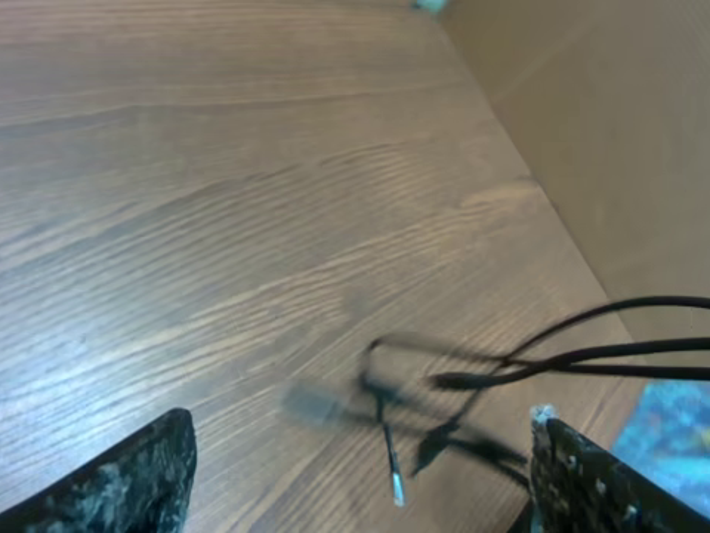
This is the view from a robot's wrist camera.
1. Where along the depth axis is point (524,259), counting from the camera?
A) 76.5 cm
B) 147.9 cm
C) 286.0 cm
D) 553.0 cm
A) 76.5 cm
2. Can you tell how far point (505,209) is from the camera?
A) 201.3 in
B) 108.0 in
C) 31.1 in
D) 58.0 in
C) 31.1 in
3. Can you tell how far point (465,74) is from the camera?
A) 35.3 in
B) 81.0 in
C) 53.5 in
A) 35.3 in
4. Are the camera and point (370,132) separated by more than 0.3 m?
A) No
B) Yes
B) Yes
